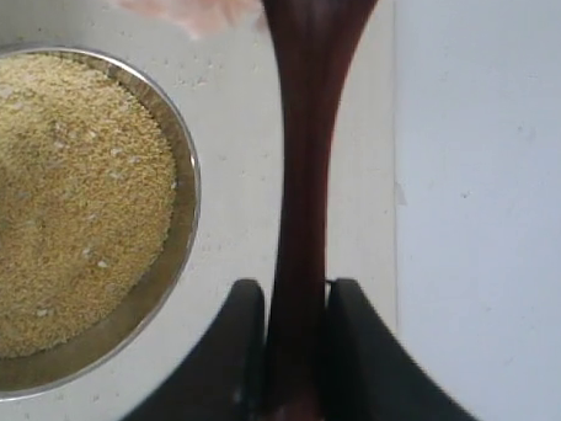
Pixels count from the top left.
> Checking: how far is the spot at (383, 262) from the spot at (335, 92)? Use cm. Return JSON.
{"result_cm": 46.1}
> Could you tell me how far apart the spot at (67, 239) and the spot at (271, 341) really are? Use cm. Return JSON.
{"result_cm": 19.4}
> Need depth of the spot at (271, 341) from the camera. Use cm. Return JSON.
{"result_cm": 10.3}
> Depth to the spot at (335, 92), please. Use cm. Return JSON.
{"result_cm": 10.5}
> Say which is nearer to the lens: the spot at (266, 99) or the spot at (96, 262). Return JSON.
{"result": "spot at (96, 262)"}
> Judging from the image, how far is the spot at (96, 262) from the spot at (266, 99)? Use cm. Return JSON.
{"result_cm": 16.8}
